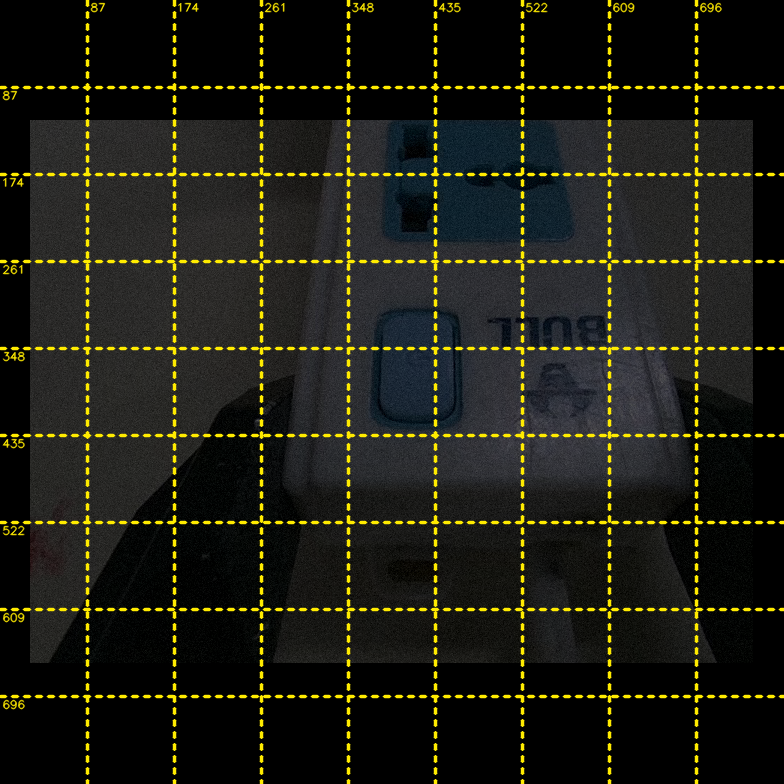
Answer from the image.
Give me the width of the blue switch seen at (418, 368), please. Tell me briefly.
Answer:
Width-wise, the blue switch seen at (418, 368) comes in at 1.2 cm.
